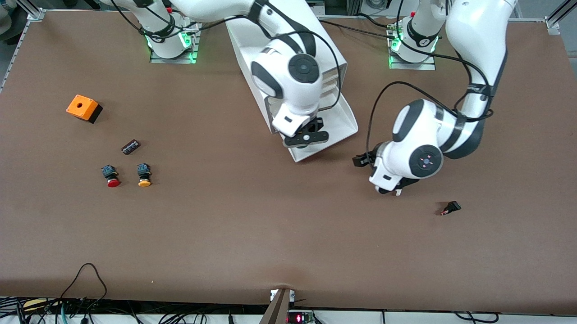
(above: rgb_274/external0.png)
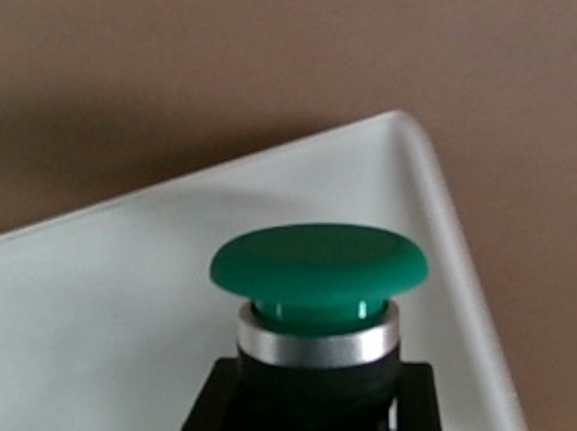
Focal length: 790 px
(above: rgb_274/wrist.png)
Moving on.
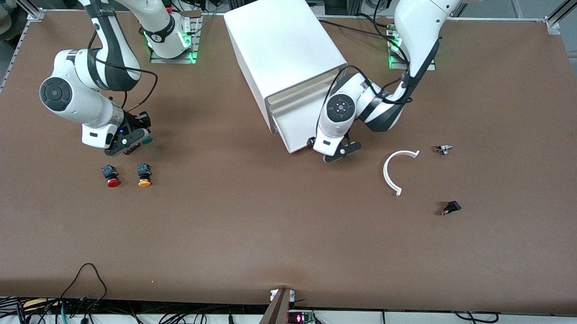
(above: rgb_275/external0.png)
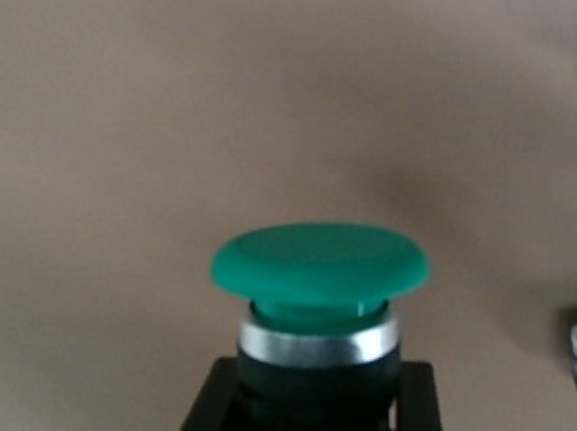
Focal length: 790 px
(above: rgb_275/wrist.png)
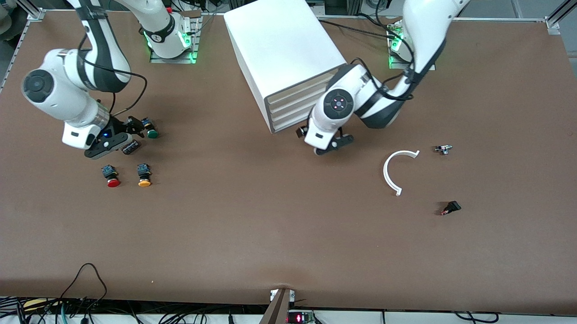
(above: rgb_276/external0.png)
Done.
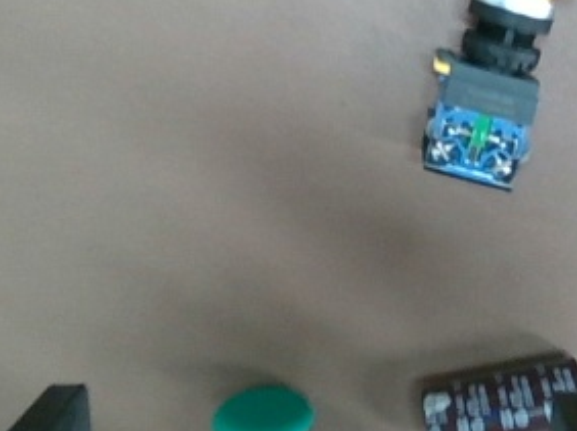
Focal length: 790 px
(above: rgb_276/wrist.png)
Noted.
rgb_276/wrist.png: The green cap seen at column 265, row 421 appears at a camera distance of 12 in.
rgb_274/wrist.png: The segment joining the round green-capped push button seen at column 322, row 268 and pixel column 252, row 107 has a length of 7 in.
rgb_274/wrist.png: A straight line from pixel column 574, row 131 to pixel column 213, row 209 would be 6 in long.
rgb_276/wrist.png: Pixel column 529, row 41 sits 10 in from the camera.
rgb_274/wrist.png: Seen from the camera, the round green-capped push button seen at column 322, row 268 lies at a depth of 6 in.
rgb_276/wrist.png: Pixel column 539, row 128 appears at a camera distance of 11 in.
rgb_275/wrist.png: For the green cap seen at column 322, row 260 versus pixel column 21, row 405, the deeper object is pixel column 21, row 405.
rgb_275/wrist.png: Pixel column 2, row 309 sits 14 in from the camera.
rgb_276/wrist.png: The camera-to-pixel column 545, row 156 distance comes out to 11 in.
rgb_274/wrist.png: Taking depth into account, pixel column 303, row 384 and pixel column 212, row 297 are 5 in apart.
